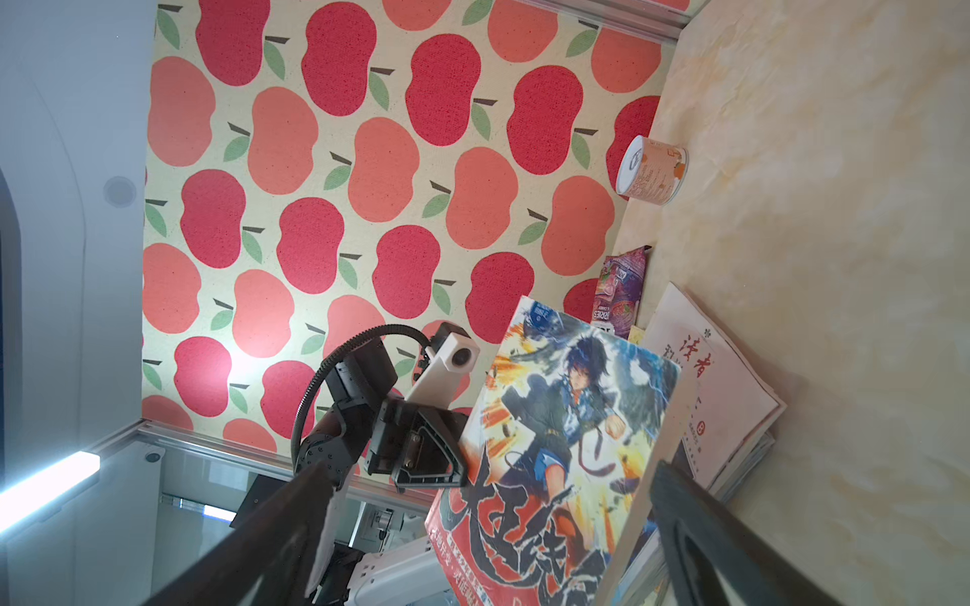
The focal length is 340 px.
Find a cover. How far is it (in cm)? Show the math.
Position in the image: (561, 434)
Opposite edges: (461, 437), (645, 514)
Size in the image = √((645 − 461)² + (514 − 437)²) = 199 px
Actual size ≈ 13.0 cm
Distance = focal length × actual size ÷ size in the image = 340 × 13.0 ÷ 199 = 22.2 cm
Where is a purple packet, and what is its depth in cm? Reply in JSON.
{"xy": [624, 268], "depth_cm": 48.7}
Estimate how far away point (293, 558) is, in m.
0.079
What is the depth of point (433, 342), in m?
0.323
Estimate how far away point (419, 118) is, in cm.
65.6
